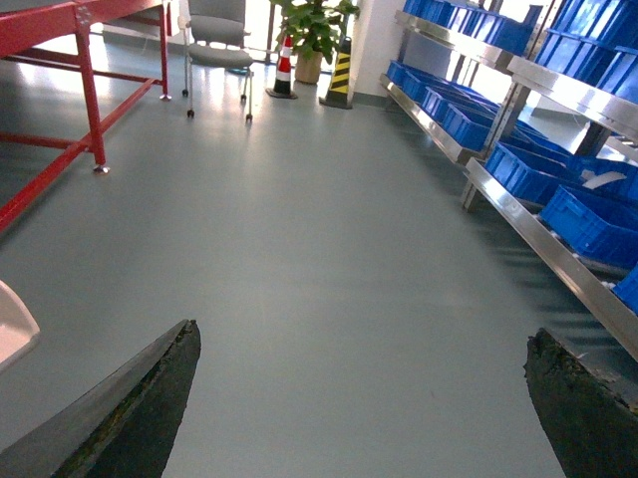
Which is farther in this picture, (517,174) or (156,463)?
(517,174)

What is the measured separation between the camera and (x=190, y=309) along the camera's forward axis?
4.728ft

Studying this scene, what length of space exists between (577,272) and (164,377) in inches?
69.47

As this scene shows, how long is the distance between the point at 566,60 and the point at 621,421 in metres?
2.075

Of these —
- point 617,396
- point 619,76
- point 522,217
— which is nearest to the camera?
point 617,396

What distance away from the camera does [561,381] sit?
8.3 cm

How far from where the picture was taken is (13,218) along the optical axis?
1514 mm

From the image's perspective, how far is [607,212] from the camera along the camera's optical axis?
176.0 centimetres

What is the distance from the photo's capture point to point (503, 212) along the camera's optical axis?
1.993 meters

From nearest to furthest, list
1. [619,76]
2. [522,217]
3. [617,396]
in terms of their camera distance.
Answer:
1. [617,396]
2. [619,76]
3. [522,217]

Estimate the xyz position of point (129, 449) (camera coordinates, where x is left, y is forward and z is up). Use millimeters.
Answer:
(35, 70, -36)

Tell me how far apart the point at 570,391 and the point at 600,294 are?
5.411 ft

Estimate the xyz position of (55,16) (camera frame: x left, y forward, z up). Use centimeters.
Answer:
(104.2, 150.1, 88.0)

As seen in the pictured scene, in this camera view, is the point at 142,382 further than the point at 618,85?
No

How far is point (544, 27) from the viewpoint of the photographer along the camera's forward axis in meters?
1.960

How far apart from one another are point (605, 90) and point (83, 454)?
1.917 m

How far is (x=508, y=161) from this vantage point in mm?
2016

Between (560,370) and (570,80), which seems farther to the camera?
(570,80)

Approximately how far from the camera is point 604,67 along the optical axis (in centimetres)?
158.0

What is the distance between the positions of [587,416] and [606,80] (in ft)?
6.155

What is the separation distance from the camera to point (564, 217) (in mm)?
1696

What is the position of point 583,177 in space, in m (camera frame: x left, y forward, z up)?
(-1.330, 2.048, 0.357)

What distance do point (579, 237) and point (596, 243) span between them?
0.069m
